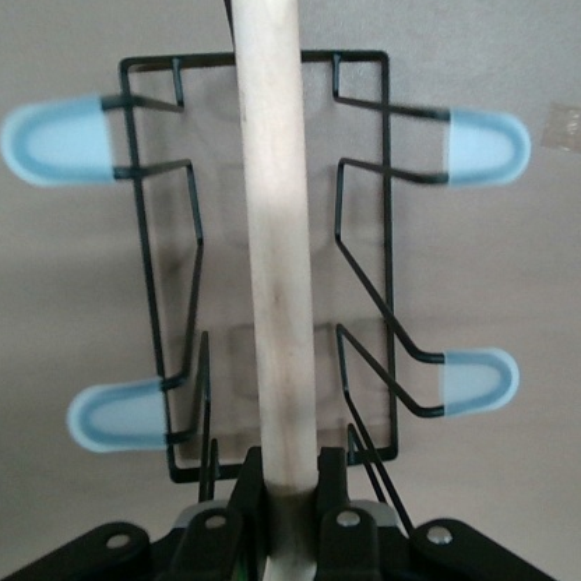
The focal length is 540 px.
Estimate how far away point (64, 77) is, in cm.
27.2
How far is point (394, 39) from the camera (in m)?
0.282
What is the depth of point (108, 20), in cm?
26.9
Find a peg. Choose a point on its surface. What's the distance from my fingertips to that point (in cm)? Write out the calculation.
Where the fingertips would meet: at (297, 478), depth ≈ 16.4 cm
Peg: at (53, 144), depth ≈ 12.5 cm
Ahead = object depth - fingertip depth = 12.5 - 16.4 = -3.9 cm
Right of the fingertips ≈ -5.4 cm
Down from the fingertips ≈ -9.2 cm
Total distance = √(ahead² + right² + down²) = √((-3.9)² + (-5.4)² + (-9.2)²) = 11.4 cm
